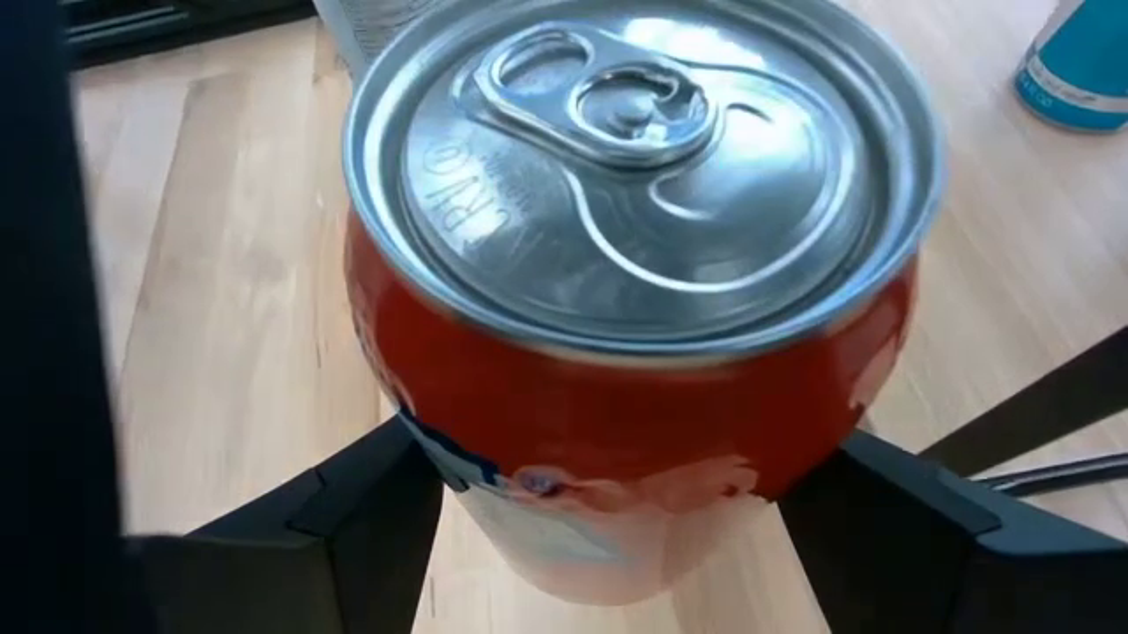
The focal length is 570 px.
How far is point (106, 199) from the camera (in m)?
0.355
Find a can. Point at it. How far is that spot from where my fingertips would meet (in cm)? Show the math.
Where the fingertips would meet: pixel (615, 417), depth: about 10.9 cm
Can: pixel (644, 169), depth: about 5.5 cm
Ahead = object depth - fingertip depth = 5.5 - 10.9 = -5.4 cm
Right of the fingertips: about -0.2 cm
Down from the fingertips: about -3.3 cm
Distance = sqrt(ahead^2 + right^2 + down^2) = sqrt((-5.4)^2 + (-0.2)^2 + (-3.3)^2) = 6.3 cm
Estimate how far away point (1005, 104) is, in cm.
24.5
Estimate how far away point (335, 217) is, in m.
0.324
